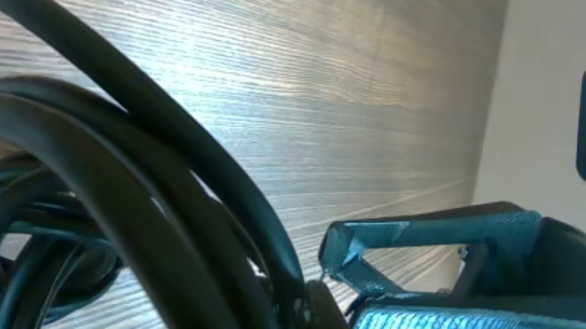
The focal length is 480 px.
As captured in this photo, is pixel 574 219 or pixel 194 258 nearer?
pixel 194 258

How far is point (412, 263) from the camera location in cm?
70.0

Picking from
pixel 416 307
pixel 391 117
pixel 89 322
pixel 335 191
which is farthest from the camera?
pixel 391 117

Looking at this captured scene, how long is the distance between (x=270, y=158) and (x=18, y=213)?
25.0cm

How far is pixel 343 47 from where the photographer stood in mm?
438

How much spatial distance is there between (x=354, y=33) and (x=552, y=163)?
54.5 cm

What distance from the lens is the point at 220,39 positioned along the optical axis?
1.038ft

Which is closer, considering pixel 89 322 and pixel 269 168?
pixel 89 322

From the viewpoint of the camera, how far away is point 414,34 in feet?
1.805

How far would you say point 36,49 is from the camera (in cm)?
22.5

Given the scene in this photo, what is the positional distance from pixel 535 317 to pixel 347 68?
0.361 meters

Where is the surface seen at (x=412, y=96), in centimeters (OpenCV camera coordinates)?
(14.6, -8.4, 58.2)

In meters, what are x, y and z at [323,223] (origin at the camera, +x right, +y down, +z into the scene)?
(0.031, 0.058, 0.479)

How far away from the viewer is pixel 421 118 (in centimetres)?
62.2

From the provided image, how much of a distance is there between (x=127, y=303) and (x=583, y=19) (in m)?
0.815

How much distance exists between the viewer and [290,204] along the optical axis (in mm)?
423

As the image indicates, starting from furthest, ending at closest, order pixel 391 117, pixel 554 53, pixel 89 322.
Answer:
pixel 554 53
pixel 391 117
pixel 89 322

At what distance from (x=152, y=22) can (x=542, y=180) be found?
2.501 ft

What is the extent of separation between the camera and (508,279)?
0.585 feet

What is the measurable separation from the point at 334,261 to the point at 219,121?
0.613 ft

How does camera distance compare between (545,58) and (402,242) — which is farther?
(545,58)

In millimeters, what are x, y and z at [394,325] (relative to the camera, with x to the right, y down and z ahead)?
(24, 38, 117)

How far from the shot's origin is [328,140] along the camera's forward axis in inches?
17.76
